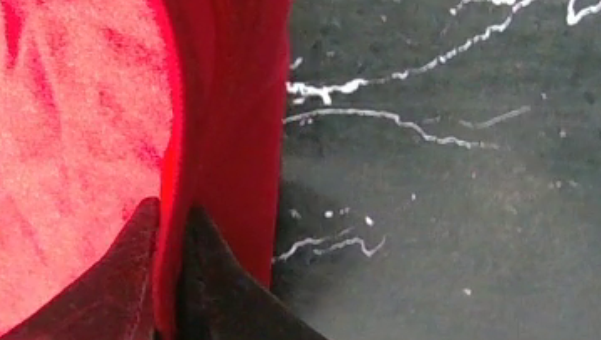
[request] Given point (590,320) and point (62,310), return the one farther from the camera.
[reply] point (590,320)
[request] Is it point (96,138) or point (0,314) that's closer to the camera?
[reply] point (96,138)
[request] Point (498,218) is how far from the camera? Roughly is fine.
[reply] roughly 170 mm
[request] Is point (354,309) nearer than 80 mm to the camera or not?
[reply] no
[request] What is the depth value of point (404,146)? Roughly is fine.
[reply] roughly 163 mm
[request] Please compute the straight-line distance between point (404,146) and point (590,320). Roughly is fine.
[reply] roughly 62 mm
